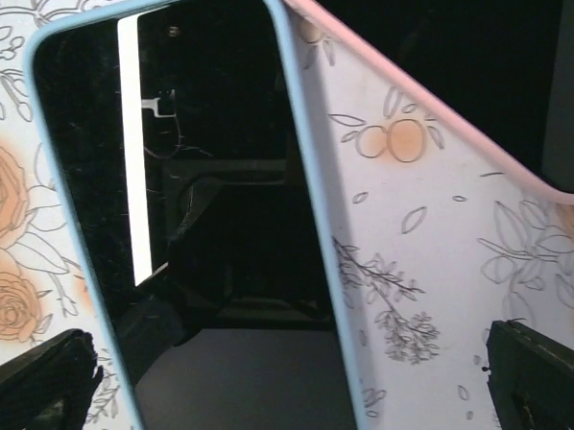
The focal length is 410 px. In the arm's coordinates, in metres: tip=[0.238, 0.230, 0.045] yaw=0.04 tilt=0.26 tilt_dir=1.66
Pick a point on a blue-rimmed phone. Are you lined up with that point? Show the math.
Blue-rimmed phone: at (195, 210)
Spot straight below the gripper: (297, 290)
Gap right in the image ≈ -0.031 m
Gap up in the image ≈ 0.025 m
Image right, in the arm's axes = (cos(yaw), sin(yaw)) = (cos(0.04), sin(0.04)) = (0.999, 0.040)
Image up, in the arm's axes = (-sin(yaw), cos(yaw)) = (-0.040, 0.999)
Move = gap right × image right + gap up × image up = -0.031 × (0.999, 0.040) + 0.025 × (-0.040, 0.999) = (-0.032, 0.024) m
Goal = tip + move = (0.238, 0.230) + (-0.032, 0.024) = (0.206, 0.254) m
Distance to move = √((-0.032)² + 0.024²) = 0.040 m
Lined up (within 0.02 m)? 0.040 ≥ 0.02, so no
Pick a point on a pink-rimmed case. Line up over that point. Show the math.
Pink-rimmed case: at (472, 56)
Spot straight below the gripper: (297, 290)
Gap right in the image ≈ 0.049 m
Gap up in the image ≈ 0.069 m
Image right, in the arm's axes = (cos(yaw), sin(yaw)) = (cos(0.04), sin(0.04)) = (0.999, 0.040)
Image up, in the arm's axes = (-sin(yaw), cos(yaw)) = (-0.040, 0.999)
Move = gap right × image right + gap up × image up = 0.049 × (0.999, 0.040) + 0.069 × (-0.040, 0.999) = (0.046, 0.071) m
Goal = tip + move = (0.238, 0.230) + (0.046, 0.071) = (0.284, 0.301) m
Distance to move = √(0.046² + 0.071²) = 0.085 m
Lined up to begin with (within 0.02 m)? 0.085 ≥ 0.02, so no
